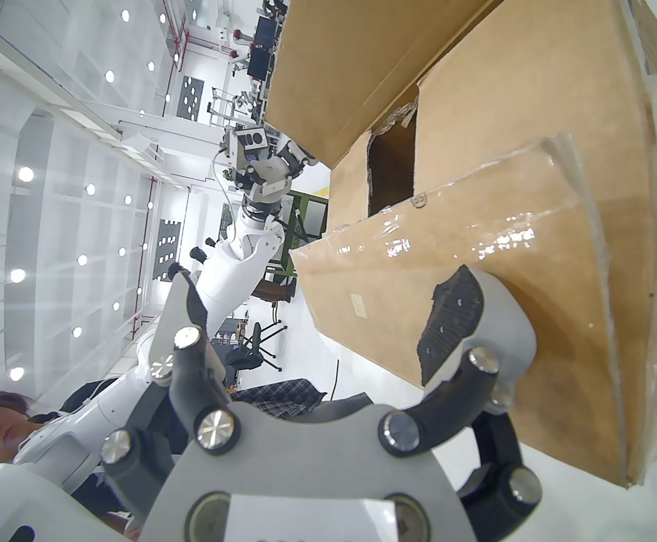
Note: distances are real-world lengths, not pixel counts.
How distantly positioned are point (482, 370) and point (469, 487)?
0.110 ft

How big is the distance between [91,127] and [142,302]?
155.94 inches

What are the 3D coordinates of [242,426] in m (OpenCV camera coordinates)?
(-0.019, 0.039, 0.057)

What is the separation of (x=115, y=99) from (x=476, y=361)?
6583 mm

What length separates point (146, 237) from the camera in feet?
19.907

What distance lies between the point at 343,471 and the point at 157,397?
0.061 metres

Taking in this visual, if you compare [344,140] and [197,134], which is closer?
[344,140]

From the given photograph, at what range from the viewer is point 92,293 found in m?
4.770

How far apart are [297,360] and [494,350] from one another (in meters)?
2.834

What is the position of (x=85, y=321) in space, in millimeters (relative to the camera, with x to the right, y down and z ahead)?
(-4709, 1168, 4627)

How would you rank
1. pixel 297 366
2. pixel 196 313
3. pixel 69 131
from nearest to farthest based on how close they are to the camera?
pixel 196 313
pixel 297 366
pixel 69 131

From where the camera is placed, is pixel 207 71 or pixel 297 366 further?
pixel 207 71

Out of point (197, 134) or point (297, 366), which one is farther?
point (197, 134)

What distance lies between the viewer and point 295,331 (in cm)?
289.0

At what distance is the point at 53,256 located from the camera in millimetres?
3845

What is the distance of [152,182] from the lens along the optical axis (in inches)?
240.53

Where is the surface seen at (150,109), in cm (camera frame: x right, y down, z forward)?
(-376.5, -339.2, 509.7)

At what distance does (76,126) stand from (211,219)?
2969 mm

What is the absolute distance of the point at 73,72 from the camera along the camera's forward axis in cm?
330.1

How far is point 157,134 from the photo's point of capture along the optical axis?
4.949 meters

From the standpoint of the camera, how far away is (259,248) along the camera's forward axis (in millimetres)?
443

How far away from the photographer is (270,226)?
1.404 feet

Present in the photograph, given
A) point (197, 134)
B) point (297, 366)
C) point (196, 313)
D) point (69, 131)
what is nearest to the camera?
point (196, 313)
